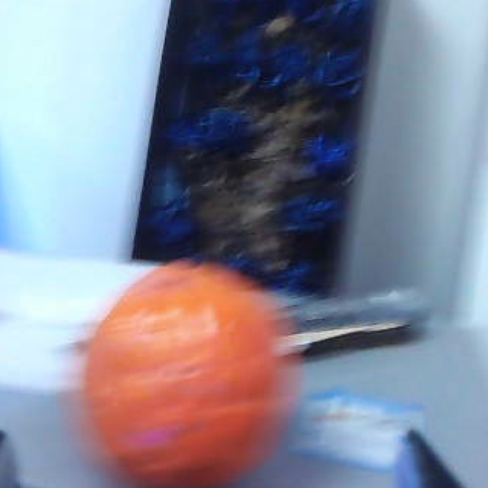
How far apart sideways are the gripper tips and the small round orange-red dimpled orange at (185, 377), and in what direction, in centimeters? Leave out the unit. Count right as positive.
-2.0
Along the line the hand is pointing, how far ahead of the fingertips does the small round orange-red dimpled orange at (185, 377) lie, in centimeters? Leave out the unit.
8.9
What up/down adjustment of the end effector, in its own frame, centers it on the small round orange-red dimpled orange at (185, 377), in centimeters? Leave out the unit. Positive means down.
8.7
